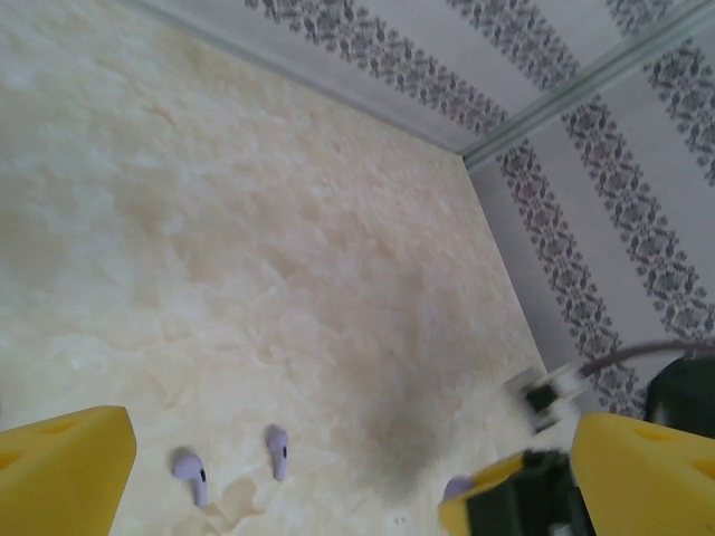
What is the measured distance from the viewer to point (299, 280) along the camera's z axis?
1.342 ft

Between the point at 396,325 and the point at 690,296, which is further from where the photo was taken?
the point at 690,296

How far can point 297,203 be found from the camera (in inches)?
17.72

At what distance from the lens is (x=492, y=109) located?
775mm

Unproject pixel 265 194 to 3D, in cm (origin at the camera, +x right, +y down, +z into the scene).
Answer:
(-8.1, -7.4, 42.2)

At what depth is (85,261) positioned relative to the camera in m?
0.281

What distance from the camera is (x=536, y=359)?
2.320ft

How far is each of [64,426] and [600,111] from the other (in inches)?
34.15

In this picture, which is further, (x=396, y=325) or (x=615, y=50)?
(x=615, y=50)

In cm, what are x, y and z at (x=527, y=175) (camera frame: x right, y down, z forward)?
(33.4, -18.0, 82.1)

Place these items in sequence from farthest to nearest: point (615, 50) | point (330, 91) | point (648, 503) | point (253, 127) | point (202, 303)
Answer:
1. point (615, 50)
2. point (330, 91)
3. point (253, 127)
4. point (202, 303)
5. point (648, 503)

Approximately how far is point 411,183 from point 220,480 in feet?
1.577

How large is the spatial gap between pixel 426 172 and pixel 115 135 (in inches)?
18.68

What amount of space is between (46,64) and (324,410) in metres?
0.337

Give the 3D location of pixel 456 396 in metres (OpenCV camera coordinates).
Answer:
(0.123, 0.145, 0.507)

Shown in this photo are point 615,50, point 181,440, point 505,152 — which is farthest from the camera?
point 505,152

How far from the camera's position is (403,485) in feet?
1.297

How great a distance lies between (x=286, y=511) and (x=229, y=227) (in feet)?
0.740

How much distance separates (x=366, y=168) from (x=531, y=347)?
0.398 m

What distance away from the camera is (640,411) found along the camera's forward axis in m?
0.679

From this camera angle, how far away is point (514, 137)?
82.7cm

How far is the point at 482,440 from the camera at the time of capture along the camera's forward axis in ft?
1.667

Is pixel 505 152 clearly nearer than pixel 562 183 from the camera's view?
No
